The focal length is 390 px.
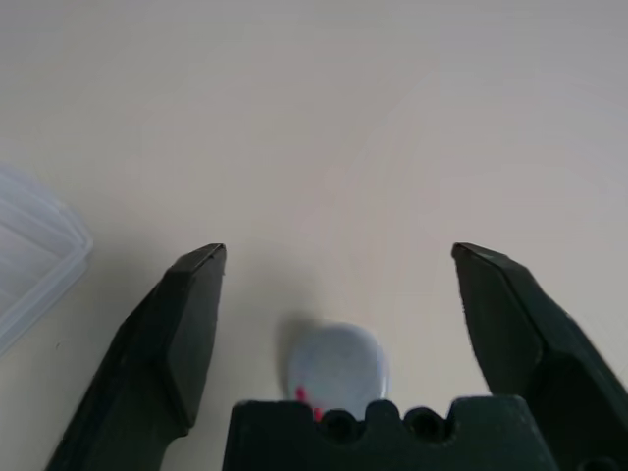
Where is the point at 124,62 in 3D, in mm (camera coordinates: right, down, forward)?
(-151, -141, 316)

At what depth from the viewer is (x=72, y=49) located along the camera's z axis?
312 millimetres

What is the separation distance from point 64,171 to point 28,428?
5.75 inches

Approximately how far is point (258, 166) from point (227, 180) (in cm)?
2.6

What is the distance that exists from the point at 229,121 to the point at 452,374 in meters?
0.233

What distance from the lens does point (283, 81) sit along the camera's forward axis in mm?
344

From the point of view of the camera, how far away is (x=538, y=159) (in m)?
0.353

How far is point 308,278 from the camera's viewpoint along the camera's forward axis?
22.9 cm

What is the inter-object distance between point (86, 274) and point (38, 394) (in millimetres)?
60

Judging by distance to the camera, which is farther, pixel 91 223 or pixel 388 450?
pixel 91 223

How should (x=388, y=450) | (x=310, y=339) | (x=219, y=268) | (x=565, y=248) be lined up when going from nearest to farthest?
(x=388, y=450)
(x=219, y=268)
(x=310, y=339)
(x=565, y=248)

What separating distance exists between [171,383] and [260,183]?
0.657 ft

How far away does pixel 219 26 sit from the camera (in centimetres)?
37.7

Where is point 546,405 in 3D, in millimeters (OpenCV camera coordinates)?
(50, 36, 79)

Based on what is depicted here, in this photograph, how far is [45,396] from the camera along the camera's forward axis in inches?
6.54

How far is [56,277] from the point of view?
0.196 metres

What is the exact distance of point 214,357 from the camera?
191 millimetres

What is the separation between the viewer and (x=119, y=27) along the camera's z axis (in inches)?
13.52

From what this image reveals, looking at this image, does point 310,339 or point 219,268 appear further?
point 310,339

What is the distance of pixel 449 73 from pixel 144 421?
442 mm

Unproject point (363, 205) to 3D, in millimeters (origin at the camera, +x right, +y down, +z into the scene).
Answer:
(40, -20, 273)

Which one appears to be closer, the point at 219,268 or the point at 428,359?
the point at 219,268

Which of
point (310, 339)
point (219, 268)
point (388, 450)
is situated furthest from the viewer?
point (310, 339)
